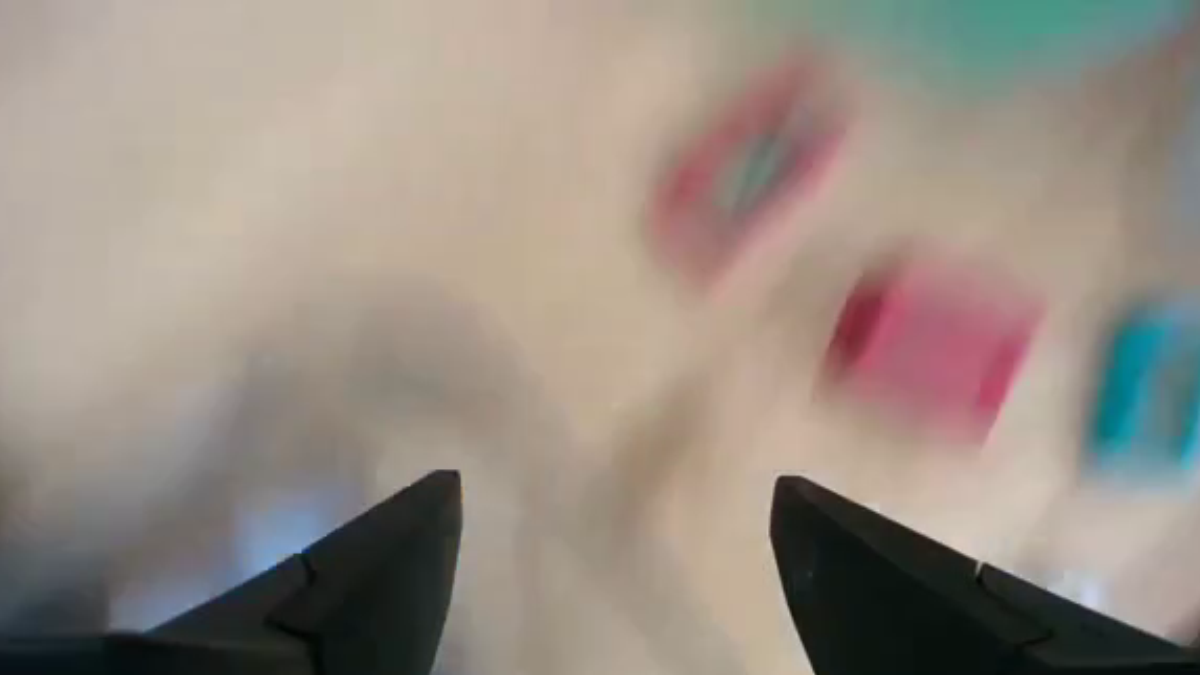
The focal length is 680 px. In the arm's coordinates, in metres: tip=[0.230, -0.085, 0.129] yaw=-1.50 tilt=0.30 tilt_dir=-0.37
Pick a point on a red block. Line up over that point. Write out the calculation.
Red block: at (932, 334)
Where the gripper would land: (529, 408)
Error right in the image ≈ 0.135 m
Error up in the image ≈ 0.027 m
Image right, in the arm's axes = (cos(yaw), sin(yaw)) = (cos(-1.50), sin(-1.50)) = (0.071, -0.997)
Image up, in the arm's axes = (-sin(yaw), cos(yaw)) = (0.997, 0.071)
Move = error right · image right + error up · image up = 0.135 · (0.071, -0.997) + 0.027 · (0.997, 0.071) = (0.037, -0.133) m
Goal = tip + move = (0.230, -0.085) + (0.037, -0.133) = (0.267, -0.218) m
Length of the move = √(0.037² + (-0.133)²) = 0.138 m
Lined up already (within 0.02 m)? 0.138 ≥ 0.02, so no
